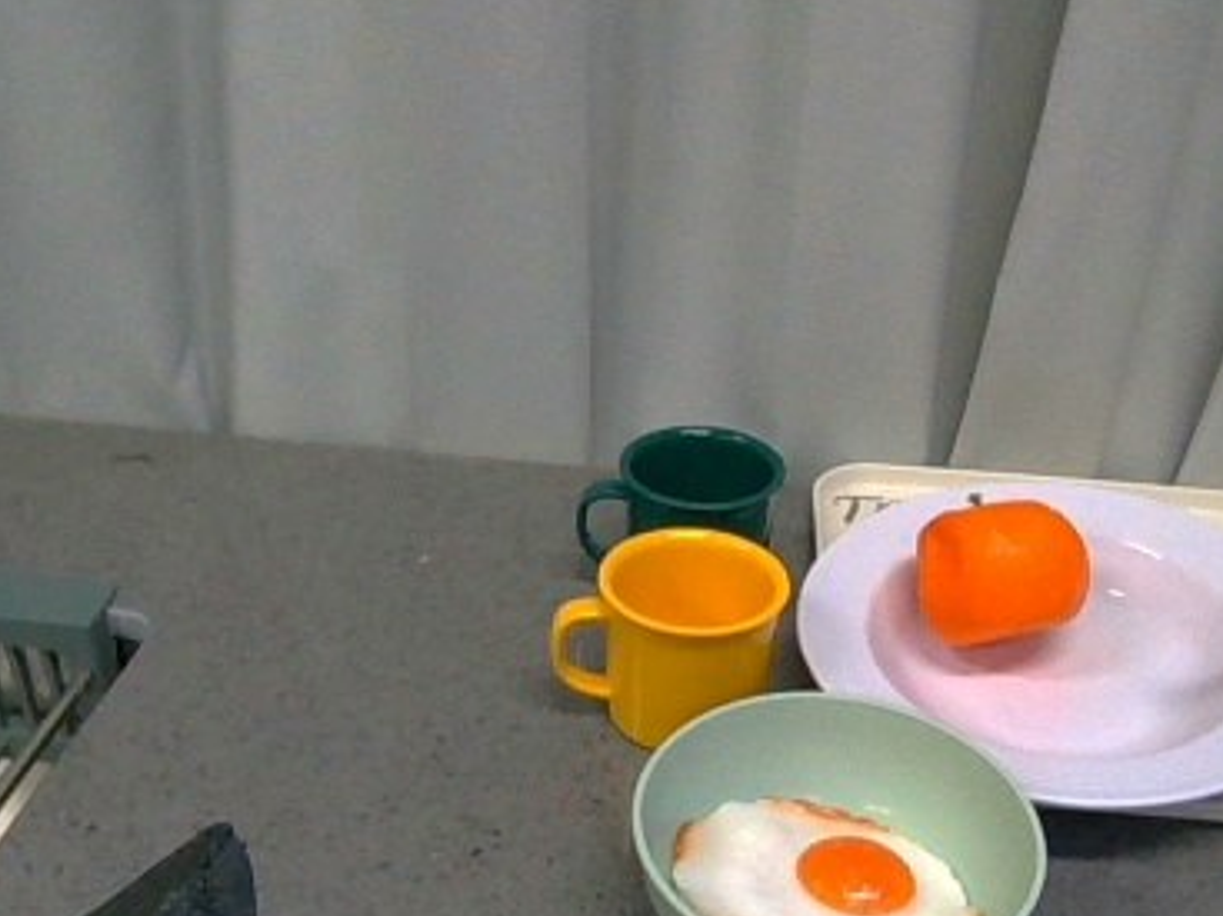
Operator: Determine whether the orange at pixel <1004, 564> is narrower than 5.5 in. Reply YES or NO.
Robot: YES
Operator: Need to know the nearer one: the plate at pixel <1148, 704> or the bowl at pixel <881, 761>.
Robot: The bowl.
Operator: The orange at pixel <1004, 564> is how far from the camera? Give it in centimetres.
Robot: The depth is 56.3 cm.
